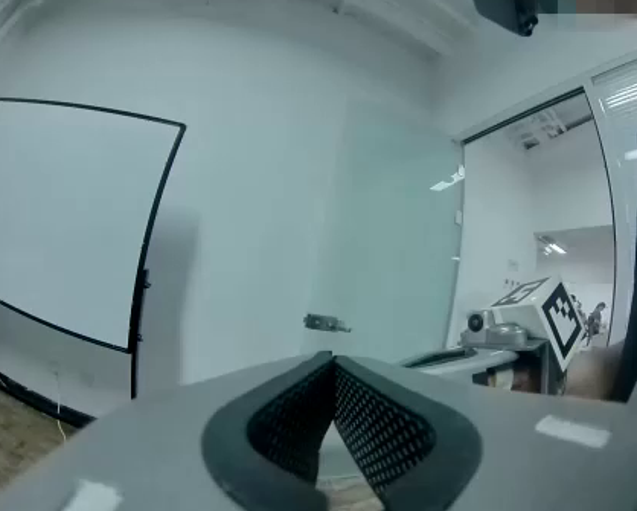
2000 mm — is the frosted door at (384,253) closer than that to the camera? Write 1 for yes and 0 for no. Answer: 1
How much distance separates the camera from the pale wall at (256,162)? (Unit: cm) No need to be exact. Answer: about 127 cm
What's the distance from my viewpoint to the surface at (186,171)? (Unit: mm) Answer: about 1170 mm
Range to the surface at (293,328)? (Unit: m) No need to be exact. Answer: about 1.23 m
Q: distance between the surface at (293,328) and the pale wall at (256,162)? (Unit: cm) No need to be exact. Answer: about 97 cm
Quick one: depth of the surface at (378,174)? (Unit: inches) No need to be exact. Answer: about 55 in
